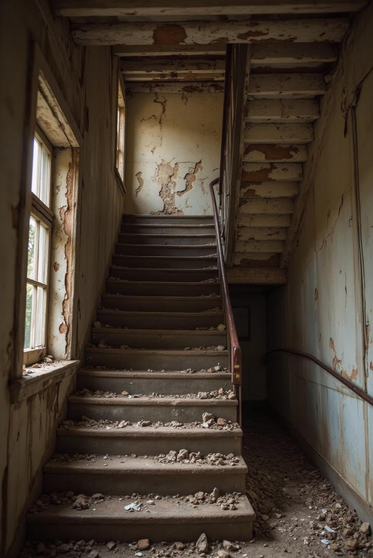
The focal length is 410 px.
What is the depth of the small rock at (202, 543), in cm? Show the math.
Opposite edges: (201, 534), (206, 553)
Actual span ≈ 11.6 cm
Apparent span = √((206 − 201)² + (553 − 534)²) = 20 px
Distance from the camera = focal length × actual span / apparent span = 410 × 11.6 / 20 = 237.8 cm
